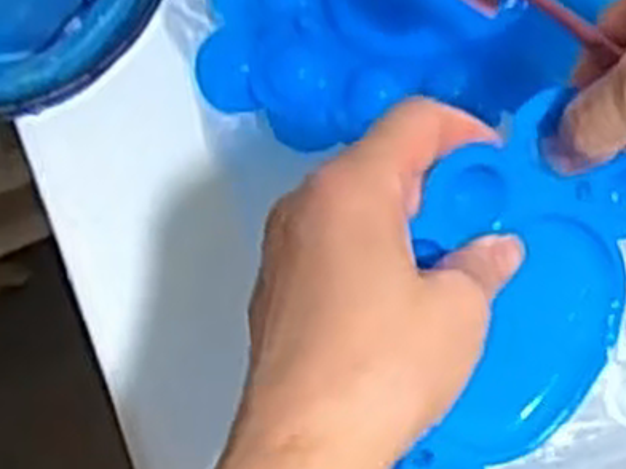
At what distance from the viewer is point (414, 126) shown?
15.48 inches

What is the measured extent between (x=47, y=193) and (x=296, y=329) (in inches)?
6.50

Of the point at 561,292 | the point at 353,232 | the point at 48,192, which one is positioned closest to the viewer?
the point at 353,232

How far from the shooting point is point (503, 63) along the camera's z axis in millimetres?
505

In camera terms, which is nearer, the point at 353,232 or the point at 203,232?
the point at 353,232

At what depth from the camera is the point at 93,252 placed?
495 mm

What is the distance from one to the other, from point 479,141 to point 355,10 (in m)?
0.130

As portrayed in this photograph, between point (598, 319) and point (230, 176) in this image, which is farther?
point (230, 176)

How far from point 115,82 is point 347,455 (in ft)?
0.765

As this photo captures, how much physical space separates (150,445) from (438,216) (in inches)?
5.86

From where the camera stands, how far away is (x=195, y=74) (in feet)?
1.802

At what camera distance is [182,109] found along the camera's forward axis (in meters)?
0.540

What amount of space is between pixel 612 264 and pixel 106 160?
20.1 cm

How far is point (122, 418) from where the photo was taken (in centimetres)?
48.0

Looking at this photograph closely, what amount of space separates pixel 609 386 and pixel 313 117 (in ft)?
0.536

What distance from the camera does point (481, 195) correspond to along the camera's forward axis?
16.47 inches

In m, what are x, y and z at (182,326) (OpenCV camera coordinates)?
(-0.050, 0.036, 0.504)

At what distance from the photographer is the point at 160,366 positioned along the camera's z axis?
1.621 feet

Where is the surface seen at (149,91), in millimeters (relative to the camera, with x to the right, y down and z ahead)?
(-64, -57, 532)

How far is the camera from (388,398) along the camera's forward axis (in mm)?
346

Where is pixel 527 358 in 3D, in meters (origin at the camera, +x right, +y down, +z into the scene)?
(0.074, 0.043, 0.436)

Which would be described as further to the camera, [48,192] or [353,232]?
[48,192]

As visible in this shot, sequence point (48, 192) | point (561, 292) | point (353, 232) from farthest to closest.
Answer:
1. point (48, 192)
2. point (561, 292)
3. point (353, 232)
